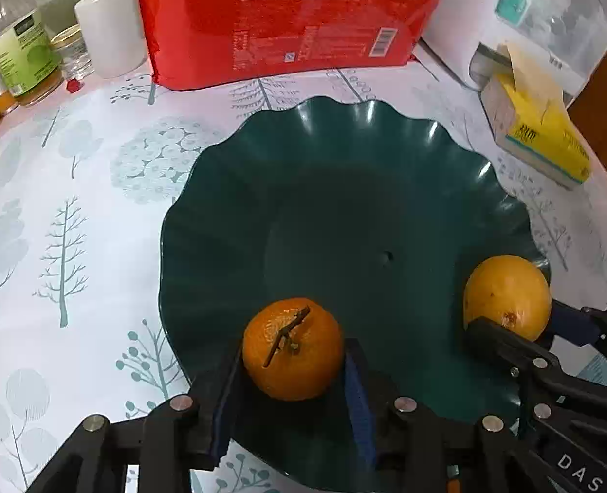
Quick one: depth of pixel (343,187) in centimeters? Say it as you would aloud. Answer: eighteen centimetres
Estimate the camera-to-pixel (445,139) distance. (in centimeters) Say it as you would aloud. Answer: twenty centimetres
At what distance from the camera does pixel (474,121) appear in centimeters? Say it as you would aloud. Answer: twenty-six centimetres
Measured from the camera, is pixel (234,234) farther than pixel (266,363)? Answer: yep
